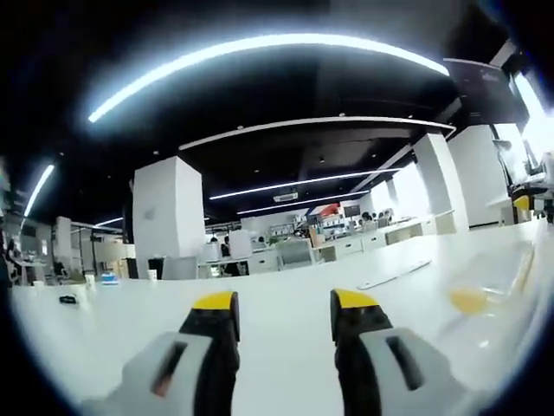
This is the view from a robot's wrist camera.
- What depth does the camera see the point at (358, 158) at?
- 4.31m
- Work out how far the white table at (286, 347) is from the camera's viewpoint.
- 0.25m
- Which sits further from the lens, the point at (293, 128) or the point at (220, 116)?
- the point at (293, 128)
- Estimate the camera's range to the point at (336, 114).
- 2.66m
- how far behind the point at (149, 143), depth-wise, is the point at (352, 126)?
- 0.68m
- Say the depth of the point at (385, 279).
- 0.47m
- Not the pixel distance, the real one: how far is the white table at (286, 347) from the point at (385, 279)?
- 0.38m
